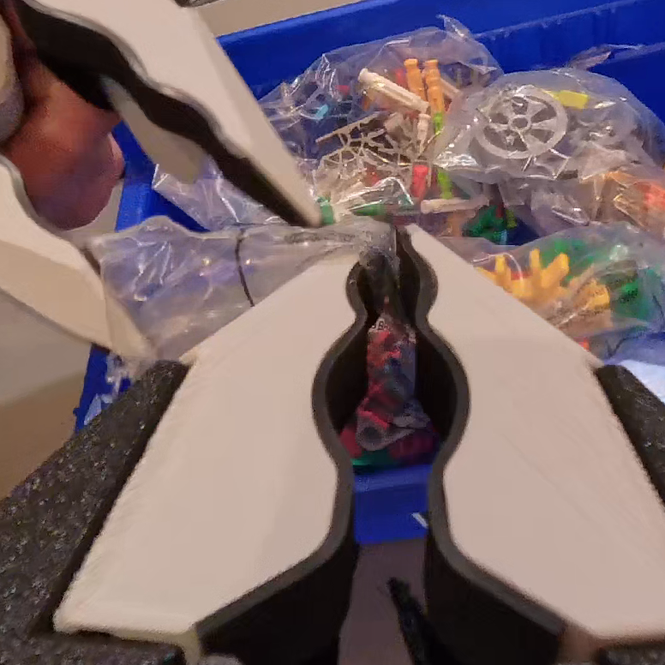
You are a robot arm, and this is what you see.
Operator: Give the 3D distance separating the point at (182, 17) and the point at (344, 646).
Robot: ~21.9 cm
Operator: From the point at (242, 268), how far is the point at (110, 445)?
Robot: ~5.8 cm
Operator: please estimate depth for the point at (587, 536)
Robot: ~7.1 cm
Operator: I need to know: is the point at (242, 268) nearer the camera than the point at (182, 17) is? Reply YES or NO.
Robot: YES
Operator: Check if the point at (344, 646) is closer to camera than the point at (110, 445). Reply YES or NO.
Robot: NO
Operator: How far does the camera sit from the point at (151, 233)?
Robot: ~15.1 cm
